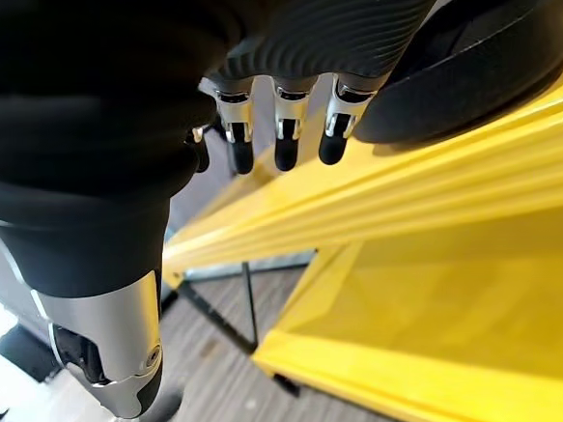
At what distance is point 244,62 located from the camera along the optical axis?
9.4 centimetres

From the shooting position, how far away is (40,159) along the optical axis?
0.049 meters

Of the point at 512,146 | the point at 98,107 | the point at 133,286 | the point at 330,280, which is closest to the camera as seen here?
the point at 98,107

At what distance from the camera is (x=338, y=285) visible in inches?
29.77

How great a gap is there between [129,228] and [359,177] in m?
0.161

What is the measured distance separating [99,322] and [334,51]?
0.311 feet

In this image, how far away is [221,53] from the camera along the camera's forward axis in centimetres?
6.5

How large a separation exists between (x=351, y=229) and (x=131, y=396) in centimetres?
16.7

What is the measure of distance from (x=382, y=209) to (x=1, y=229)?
7.06 inches

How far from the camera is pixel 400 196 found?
0.180m

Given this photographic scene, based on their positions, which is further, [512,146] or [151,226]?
[512,146]

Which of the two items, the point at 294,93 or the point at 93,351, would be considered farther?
the point at 294,93

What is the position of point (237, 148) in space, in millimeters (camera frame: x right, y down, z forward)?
(-25, -35, 171)

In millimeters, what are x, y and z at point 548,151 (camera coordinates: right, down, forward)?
(104, -23, 123)

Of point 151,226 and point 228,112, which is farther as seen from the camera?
point 228,112

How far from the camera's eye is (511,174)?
0.448 ft

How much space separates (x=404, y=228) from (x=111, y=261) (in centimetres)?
17.1

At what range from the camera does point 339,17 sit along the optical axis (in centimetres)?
7.8

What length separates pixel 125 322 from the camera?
0.073 m

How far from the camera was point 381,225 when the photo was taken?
20.1cm

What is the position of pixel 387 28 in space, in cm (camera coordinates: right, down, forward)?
(2.8, -4.9, 8.4)

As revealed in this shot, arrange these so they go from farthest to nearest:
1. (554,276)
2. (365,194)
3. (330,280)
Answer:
(330,280) > (554,276) > (365,194)
